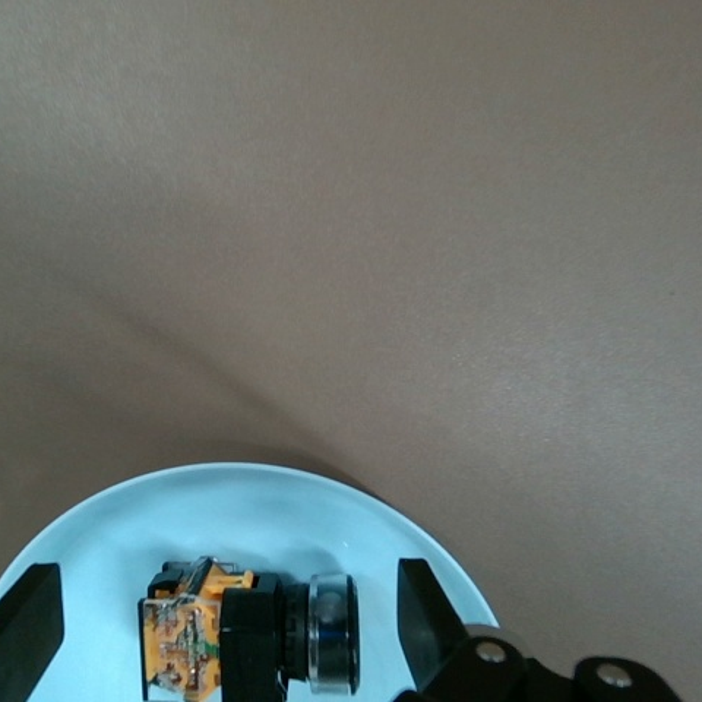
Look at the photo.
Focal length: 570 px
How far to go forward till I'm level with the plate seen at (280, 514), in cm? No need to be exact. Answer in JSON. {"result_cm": 3}
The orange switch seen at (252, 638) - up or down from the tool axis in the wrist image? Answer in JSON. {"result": "down"}
